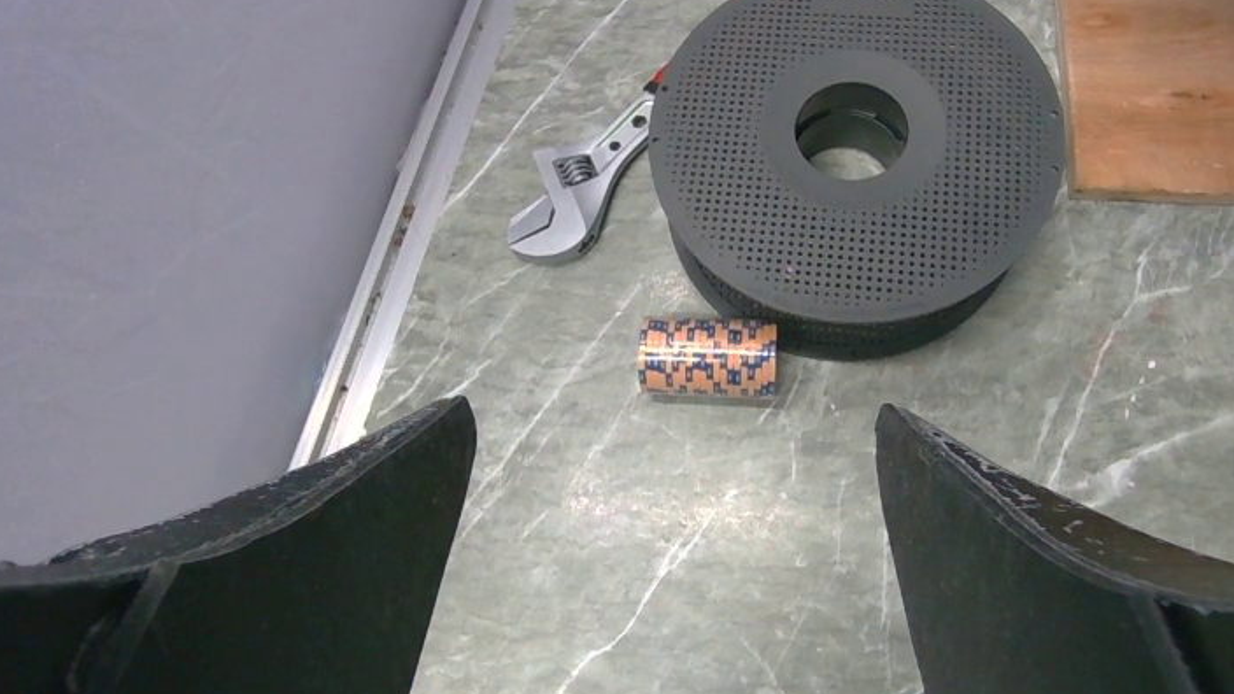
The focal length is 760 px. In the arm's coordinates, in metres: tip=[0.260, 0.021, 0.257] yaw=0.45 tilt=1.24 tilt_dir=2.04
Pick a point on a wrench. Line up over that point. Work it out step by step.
Wrench: at (558, 225)
Where the gripper would land: (725, 534)
Offset right in the image ~ -0.093 m
Offset up in the image ~ 0.167 m
Image right, in the arm's axes = (cos(yaw), sin(yaw)) = (cos(0.45), sin(0.45)) = (0.900, 0.435)
Image up, in the arm's axes = (-sin(yaw), cos(yaw)) = (-0.435, 0.900)
Move = offset right * image right + offset up * image up = -0.093 * (0.900, 0.435) + 0.167 * (-0.435, 0.900) = (-0.156, 0.110) m
New position = tip + move = (0.260, 0.021) + (-0.156, 0.110) = (0.104, 0.131) m
Length of the move = sqrt((-0.156)**2 + 0.110**2) = 0.191 m
Lined up to begin with (within 0.02 m)? 0.191 >= 0.02, so no
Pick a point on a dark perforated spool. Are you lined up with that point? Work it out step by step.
Dark perforated spool: at (866, 260)
Where the gripper would land: (725, 534)
Offset right in the image ~ 0.069 m
Offset up in the image ~ 0.115 m
Image right, in the arm's axes = (cos(yaw), sin(yaw)) = (cos(0.45), sin(0.45)) = (0.900, 0.435)
Image up, in the arm's axes = (-sin(yaw), cos(yaw)) = (-0.435, 0.900)
Move = offset right * image right + offset up * image up = 0.069 * (0.900, 0.435) + 0.115 * (-0.435, 0.900) = (0.012, 0.134) m
New position = tip + move = (0.260, 0.021) + (0.012, 0.134) = (0.272, 0.155) m
Length of the move = sqrt(0.012**2 + 0.134**2) = 0.135 m
Lined up (within 0.02 m)? 0.135 >= 0.02, so no
